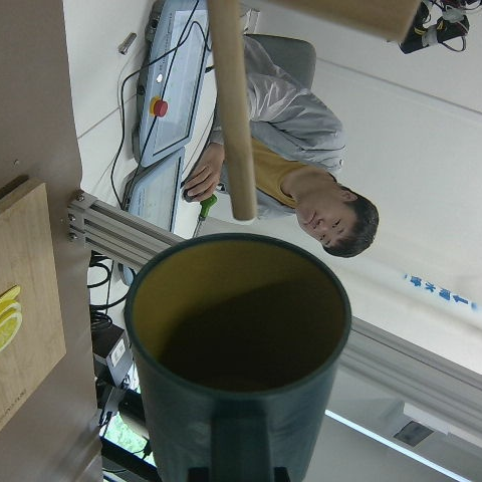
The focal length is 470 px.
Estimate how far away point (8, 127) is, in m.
0.420
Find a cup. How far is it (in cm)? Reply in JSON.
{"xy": [238, 318], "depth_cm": 21.4}
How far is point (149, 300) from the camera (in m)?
0.190
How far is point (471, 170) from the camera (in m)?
2.299
